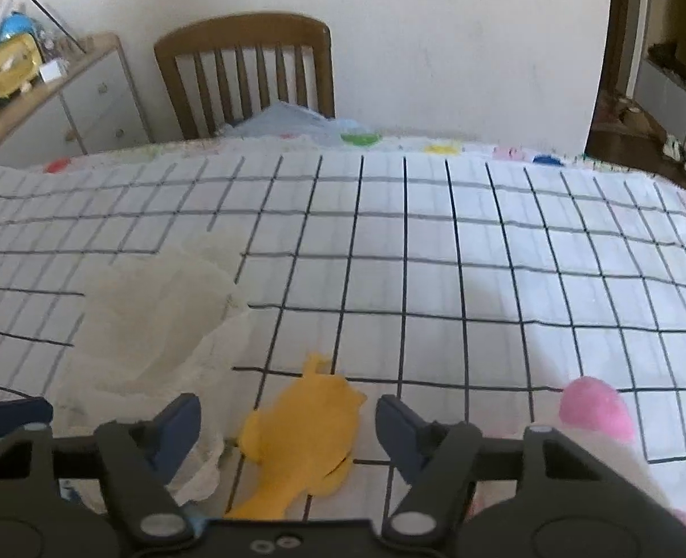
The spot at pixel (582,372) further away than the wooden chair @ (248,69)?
nope
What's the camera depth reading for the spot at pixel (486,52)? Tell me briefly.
Approximately 91.6cm.
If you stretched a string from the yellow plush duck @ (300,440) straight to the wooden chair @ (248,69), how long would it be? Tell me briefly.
Somewhere around 98.0cm.
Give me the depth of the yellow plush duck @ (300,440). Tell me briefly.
17.9cm.
